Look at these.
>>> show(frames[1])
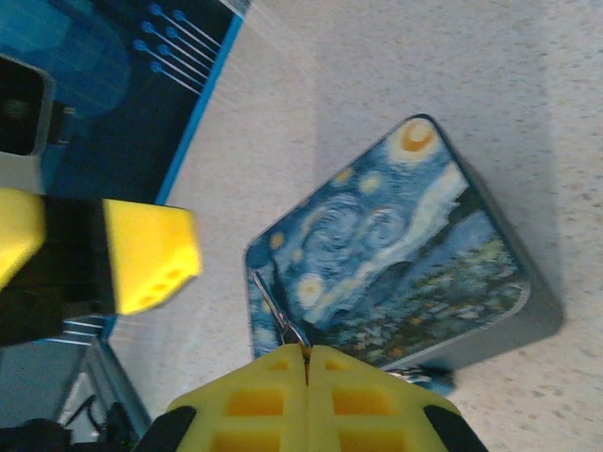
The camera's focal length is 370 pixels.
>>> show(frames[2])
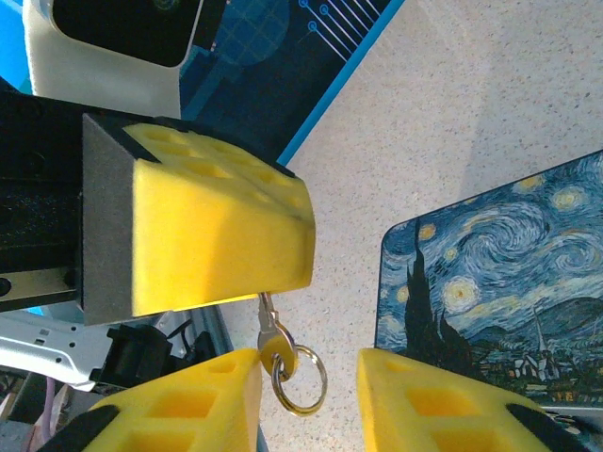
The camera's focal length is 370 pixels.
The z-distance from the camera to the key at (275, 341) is 9.4 centimeters.
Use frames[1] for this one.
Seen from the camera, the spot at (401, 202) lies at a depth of 20.6 centimeters.
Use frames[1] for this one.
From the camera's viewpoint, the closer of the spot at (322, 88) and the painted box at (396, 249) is the painted box at (396, 249).
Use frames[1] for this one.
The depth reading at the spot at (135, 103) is 68.9 centimeters.
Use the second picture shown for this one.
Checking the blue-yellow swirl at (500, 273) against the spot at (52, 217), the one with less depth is the spot at (52, 217).
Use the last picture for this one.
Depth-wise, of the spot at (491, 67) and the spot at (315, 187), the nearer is the spot at (491, 67).
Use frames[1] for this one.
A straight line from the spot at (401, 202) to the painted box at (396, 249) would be 2.8 centimeters long.
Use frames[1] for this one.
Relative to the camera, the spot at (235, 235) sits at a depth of 46.3 centimeters.
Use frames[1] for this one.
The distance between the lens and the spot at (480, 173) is 25.9 centimeters.
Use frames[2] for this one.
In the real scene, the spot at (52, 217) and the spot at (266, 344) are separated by 7.7 centimeters, point to point.
